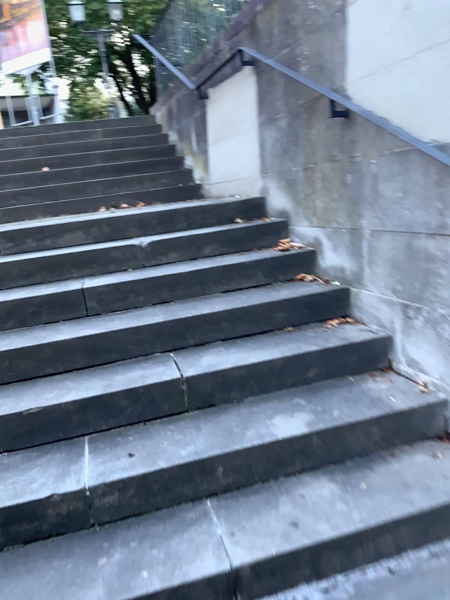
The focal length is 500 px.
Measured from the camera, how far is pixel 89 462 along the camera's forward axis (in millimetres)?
1679

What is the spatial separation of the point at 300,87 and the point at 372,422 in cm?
181

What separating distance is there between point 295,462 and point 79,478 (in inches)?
27.9

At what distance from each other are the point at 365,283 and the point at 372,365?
398 millimetres

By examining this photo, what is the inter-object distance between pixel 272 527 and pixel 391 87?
165 centimetres

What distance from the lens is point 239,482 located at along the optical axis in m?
1.66

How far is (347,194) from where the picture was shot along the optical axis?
7.70 ft

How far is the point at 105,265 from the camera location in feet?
8.86

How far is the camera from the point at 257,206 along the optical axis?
316cm

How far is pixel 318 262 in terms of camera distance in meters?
2.65

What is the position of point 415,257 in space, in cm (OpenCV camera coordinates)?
(73, -14, 192)

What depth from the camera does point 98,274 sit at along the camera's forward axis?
8.59 ft

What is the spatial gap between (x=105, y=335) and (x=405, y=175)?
4.52 ft

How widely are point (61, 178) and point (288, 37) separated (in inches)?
105

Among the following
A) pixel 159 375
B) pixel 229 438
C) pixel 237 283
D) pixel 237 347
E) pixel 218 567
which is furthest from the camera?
pixel 237 283

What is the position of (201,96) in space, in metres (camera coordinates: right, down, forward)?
(-0.20, -1.79, 4.55)

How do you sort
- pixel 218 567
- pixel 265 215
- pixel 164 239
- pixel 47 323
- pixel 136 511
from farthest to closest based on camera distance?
pixel 265 215, pixel 164 239, pixel 47 323, pixel 136 511, pixel 218 567

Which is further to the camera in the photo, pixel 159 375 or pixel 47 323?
pixel 47 323

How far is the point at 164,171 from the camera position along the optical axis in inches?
195

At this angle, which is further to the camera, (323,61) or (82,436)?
(323,61)

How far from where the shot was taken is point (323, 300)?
235 centimetres

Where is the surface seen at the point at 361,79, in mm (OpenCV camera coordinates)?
(588, -917, 2148)

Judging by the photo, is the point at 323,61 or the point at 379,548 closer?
the point at 379,548
